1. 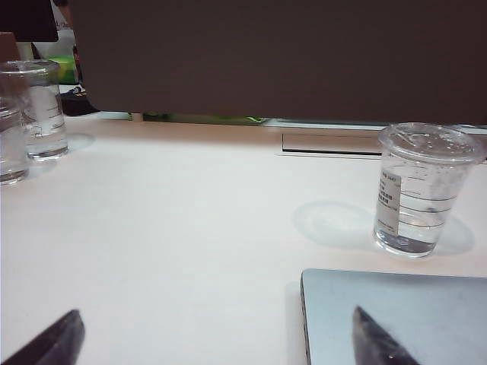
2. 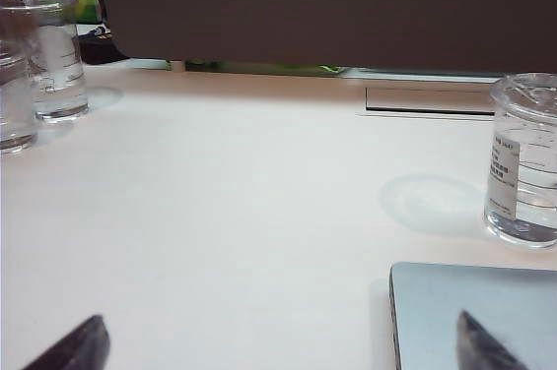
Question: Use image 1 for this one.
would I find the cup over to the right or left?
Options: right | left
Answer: right

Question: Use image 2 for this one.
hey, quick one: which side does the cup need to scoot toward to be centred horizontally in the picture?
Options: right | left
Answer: left

